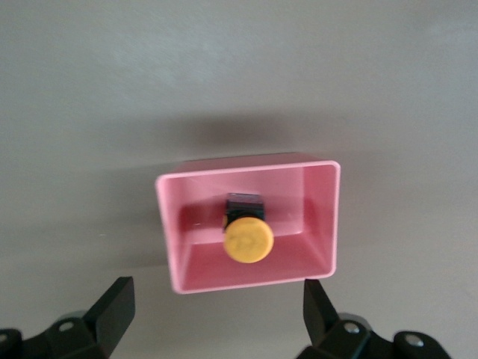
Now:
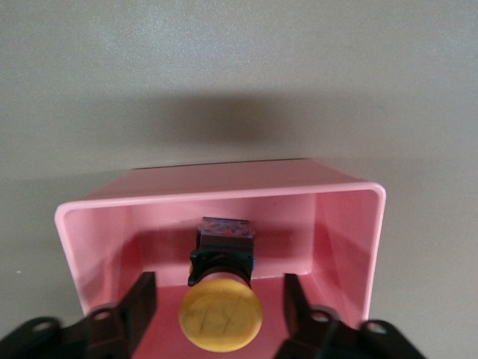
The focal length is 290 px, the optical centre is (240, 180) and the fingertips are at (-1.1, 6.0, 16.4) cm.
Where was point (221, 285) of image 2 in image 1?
[249, 220]
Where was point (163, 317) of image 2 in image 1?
[205, 260]
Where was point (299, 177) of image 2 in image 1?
[291, 161]
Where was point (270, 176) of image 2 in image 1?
[274, 161]
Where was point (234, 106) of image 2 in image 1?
[249, 119]
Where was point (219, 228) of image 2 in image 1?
[240, 198]
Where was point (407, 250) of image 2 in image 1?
[368, 218]
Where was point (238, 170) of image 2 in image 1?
[254, 159]
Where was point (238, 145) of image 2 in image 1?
[252, 144]
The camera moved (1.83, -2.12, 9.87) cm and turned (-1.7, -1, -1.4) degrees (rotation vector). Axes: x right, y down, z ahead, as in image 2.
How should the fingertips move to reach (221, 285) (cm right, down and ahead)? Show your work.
In image 1: (249, 220)
Lens distortion: small
Without the rotation = (249, 220) rotated by (1.7, 1, 1.4) degrees = (253, 212)
Parallax in y = 212 - 285 = -73 px
Pixels from centre = 212 - 180 = 32 px
Depth = (focal length * move down - pixels from centre * move ahead) / parallax = (290 * (-2.12) - 32 * 9.87) / (-73) = (-614.8 - 315.84) / (-73) = -930.64 / (-73) = 12.7 cm
Right of the camera = (x - centre x) * depth / focal length = (221 - 240) * 12.7 / 290 = -0.8 cm
Down from the camera = (y - centre y) * depth / focal length = (285 - 180) * 12.7 / 290 = 4.6 cm
Offset = (right, down, depth) - fingertips = (-0.8, 4.6, 12.7) - (-1.1, 6.0, 16.4) = (0.3, -1.4, -3.7) cm
Between the fingers? maybe
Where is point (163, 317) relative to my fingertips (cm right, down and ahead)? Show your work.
In image 1: (205, 260)
Lens distortion: small
Without the rotation = (205, 260) rotated by (1.7, 1, 1.4) degrees = (209, 250)
Parallax in y = 250 - 317 = -67 px
Pixels from centre = 250 - 180 = 70 px
Depth = (focal length * move down - pixels from centre * move ahead) / parallax = (290 * (-2.12) - 70 * 9.87) / (-67) = (-614.8 - 690.9) / (-67) = -1305.7 / (-67) = 19.5 cm
Right of the camera = (x - centre x) * depth / focal length = (163 - 240) * 19.5 / 290 = -5.2 cm
Down from the camera = (y - centre y) * depth / focal length = (317 - 180) * 19.5 / 290 = 9.2 cm
Offset = (right, down, depth) - fingertips = (-5.2, 9.2, 19.5) - (-1.1, 6.0, 16.4) = (-4.1, 3.2, 3.1) cm
Between the fingers? no
